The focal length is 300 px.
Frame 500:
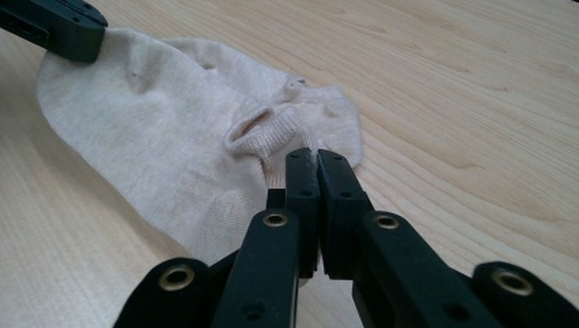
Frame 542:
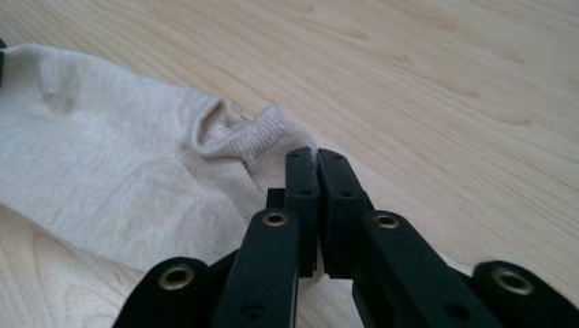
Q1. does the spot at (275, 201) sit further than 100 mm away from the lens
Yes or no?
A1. no

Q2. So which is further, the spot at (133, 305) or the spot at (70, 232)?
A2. the spot at (70, 232)

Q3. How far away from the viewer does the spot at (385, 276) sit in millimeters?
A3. about 58 mm

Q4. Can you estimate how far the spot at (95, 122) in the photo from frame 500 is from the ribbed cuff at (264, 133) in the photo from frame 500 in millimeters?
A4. about 92 mm

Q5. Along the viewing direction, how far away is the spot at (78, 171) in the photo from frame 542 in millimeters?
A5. about 116 mm

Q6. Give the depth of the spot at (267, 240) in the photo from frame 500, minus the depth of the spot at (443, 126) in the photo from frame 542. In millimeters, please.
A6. -107 mm

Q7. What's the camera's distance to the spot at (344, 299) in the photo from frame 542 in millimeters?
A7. about 117 mm

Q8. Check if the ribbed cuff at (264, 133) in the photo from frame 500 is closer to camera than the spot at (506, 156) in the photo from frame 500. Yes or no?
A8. yes

